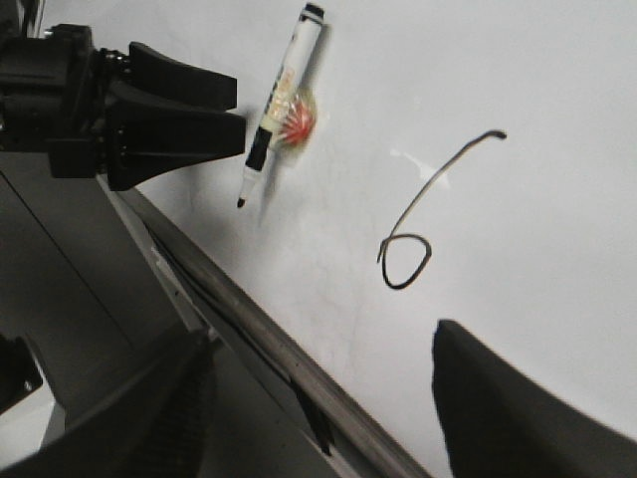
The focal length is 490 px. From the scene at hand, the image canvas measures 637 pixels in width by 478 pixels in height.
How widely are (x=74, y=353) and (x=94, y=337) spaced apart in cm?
6.2

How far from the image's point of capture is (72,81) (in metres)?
0.246

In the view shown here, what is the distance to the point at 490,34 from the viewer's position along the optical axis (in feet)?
0.793

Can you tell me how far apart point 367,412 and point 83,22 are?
0.610 meters

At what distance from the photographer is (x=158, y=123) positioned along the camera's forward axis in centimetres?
25.0

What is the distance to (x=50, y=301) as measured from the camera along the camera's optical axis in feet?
3.821

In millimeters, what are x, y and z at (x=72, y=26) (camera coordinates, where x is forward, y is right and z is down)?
(269, -137, -111)

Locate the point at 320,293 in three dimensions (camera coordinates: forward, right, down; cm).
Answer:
(31.6, -0.1, 4.2)

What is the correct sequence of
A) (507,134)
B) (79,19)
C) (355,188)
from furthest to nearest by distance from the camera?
1. (79,19)
2. (355,188)
3. (507,134)

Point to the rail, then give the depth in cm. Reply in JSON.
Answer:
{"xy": [280, 349], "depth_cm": 33.7}

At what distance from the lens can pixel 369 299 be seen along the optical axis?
287 millimetres

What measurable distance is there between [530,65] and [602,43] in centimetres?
3.0

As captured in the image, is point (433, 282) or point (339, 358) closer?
point (433, 282)

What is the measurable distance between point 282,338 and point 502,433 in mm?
272

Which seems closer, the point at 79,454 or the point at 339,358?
the point at 79,454

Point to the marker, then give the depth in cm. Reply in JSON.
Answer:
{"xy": [280, 100], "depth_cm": 32.0}

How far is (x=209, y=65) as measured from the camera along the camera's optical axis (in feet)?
1.376

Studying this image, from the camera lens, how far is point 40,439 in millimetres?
459

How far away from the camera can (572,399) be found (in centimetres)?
20.9
